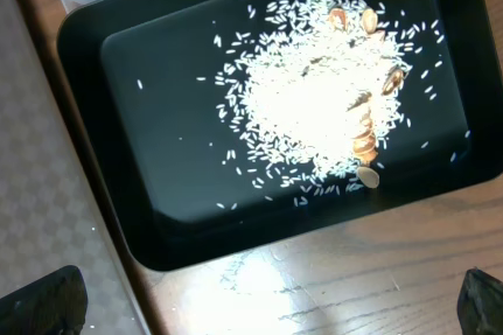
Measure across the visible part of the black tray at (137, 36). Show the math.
Real size ≈ 27.6 cm
Edge pixels: (91, 142), (489, 31)
Apparent size = √((489 − 91)² + (142 − 31)²) = 413 px
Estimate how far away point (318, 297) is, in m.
0.307
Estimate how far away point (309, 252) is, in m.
0.303
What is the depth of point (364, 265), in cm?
30.2
